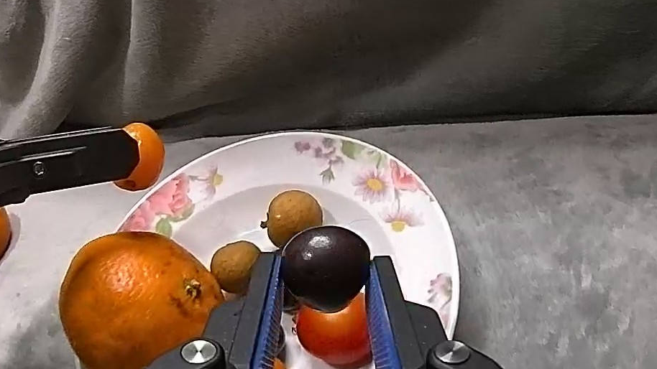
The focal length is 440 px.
- which nearer the red tomato-like fruit at pixel (x=336, y=333) or the dark purple fruit at pixel (x=326, y=267): the dark purple fruit
- estimated width of the dark purple fruit at pixel (x=326, y=267): 23 millimetres
- less depth (the big dimpled orange at pixel (x=135, y=302) vs the floral plate at pixel (x=423, y=234)): the big dimpled orange
